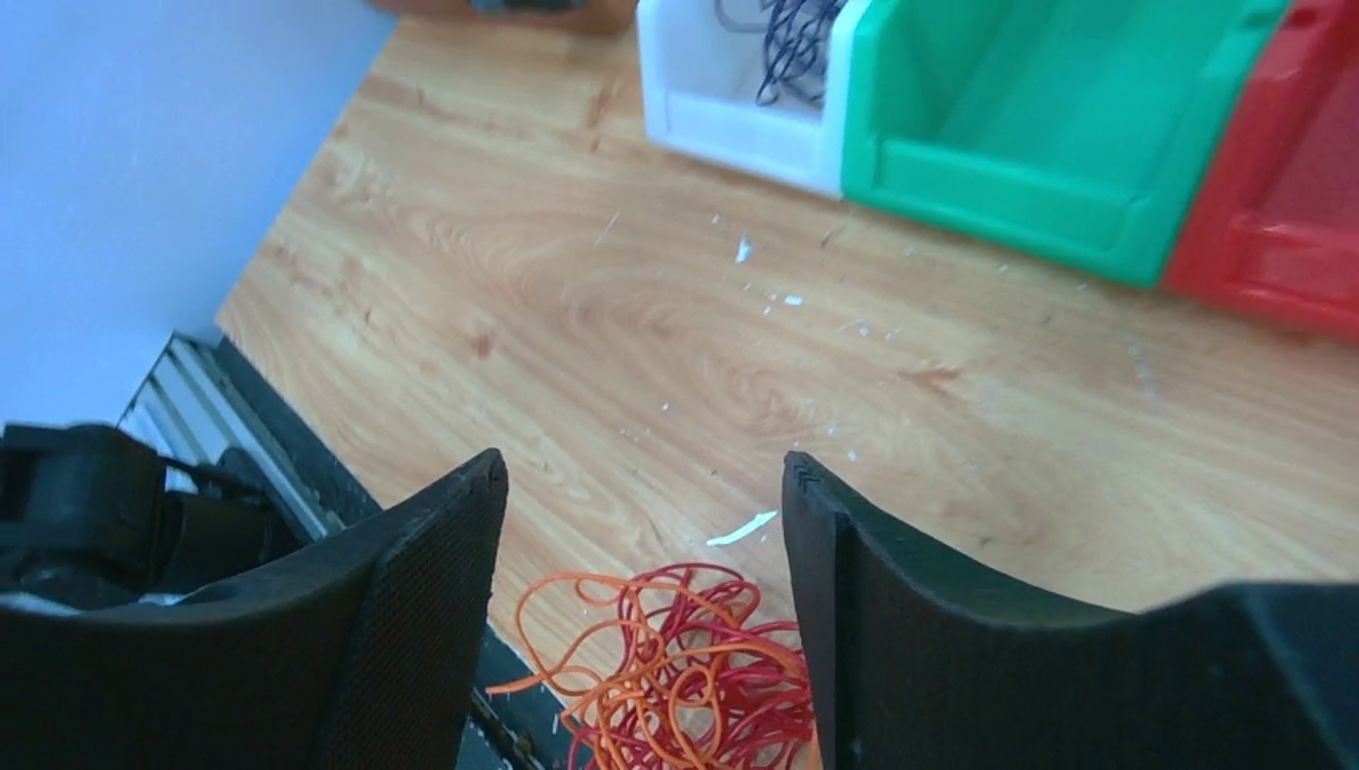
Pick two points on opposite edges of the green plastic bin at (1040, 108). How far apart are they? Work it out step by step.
Real span ≈ 12.0 cm
Edges: (845, 142), (1215, 142)
Apparent span = 1215 - 845 = 370 px
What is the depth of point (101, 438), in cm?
37.1
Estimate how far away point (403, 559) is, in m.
0.092
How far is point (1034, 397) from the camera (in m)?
0.254
